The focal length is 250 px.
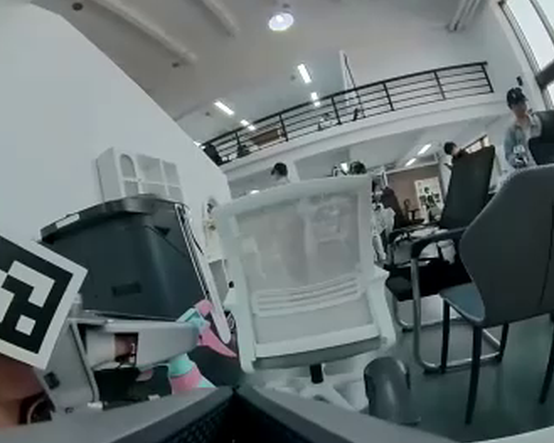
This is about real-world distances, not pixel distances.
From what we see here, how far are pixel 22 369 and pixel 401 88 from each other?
235.52 inches

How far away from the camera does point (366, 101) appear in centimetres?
494.2

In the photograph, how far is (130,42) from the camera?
4.38m

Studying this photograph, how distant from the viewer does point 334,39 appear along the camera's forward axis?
16.044 feet

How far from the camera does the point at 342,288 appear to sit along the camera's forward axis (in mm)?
748

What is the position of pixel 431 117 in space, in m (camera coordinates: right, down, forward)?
(2.878, -1.980, 4.425)

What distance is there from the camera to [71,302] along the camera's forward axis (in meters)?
0.12

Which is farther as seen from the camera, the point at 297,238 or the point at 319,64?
the point at 319,64

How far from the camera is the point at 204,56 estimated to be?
17.804ft

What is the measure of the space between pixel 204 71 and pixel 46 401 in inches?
266.14

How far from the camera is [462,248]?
624mm

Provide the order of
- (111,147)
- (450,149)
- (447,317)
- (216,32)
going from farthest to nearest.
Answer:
(216,32), (450,149), (111,147), (447,317)

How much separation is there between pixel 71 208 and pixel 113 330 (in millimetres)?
2070

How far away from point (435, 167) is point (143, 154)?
6.23m

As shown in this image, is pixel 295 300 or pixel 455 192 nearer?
pixel 295 300

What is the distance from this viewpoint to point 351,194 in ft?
2.24

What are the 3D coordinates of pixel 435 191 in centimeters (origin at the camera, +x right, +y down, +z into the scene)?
(380.3, -80.7, 585.2)

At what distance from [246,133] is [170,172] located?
3409 mm

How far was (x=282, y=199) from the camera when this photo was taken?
659 millimetres

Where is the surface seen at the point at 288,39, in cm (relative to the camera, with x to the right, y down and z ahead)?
(34.7, -390.8, 507.2)

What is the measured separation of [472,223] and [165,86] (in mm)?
6855

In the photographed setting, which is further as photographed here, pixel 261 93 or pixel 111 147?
pixel 261 93

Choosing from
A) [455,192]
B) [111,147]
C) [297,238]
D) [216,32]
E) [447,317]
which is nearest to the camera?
[297,238]
